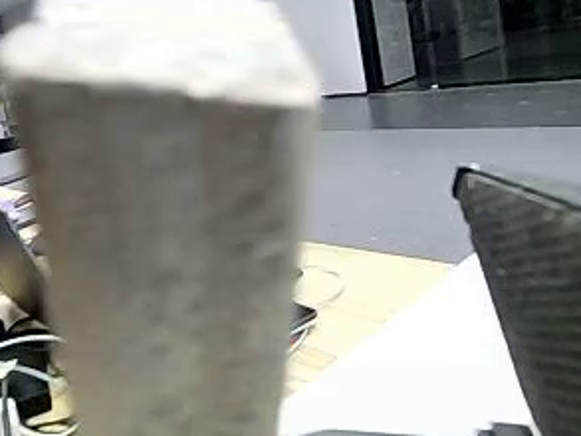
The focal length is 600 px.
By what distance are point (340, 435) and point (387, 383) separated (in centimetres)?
57.9

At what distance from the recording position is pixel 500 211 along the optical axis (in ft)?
0.278

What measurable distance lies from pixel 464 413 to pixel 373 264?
16.22 inches

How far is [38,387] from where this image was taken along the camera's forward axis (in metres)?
0.740

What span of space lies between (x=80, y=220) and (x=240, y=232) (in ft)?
0.037

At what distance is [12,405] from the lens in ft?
1.929

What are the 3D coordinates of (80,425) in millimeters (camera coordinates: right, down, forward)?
(-18, 18, 51)

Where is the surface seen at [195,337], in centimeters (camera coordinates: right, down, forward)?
(-0.7, 0.9, 4.6)

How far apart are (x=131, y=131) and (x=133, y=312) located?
0.014 m

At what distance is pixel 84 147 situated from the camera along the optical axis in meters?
0.038

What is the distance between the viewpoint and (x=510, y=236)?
0.083 m

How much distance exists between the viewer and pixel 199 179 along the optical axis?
0.040 m

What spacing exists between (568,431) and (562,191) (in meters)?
0.027

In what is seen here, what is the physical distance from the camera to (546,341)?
7.9 centimetres

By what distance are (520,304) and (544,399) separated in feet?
0.036

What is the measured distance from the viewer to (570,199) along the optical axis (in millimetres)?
75

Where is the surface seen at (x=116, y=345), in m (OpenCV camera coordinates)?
(-0.013, 0.010, 0.046)

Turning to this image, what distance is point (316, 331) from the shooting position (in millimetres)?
843
